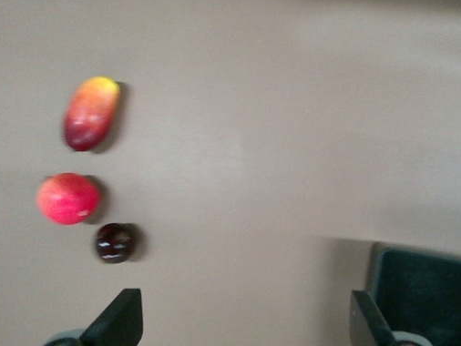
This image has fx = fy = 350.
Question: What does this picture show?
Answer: A mango-like fruit, a round pinkish-red fruit and a small dark round fruit lie on a plain greyish-beige surface, with dark gripper jaws at the bottom and a dark green object in the lower right corner.

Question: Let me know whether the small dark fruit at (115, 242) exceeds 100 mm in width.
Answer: No

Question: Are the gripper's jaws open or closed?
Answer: The gripper's jaws are open.

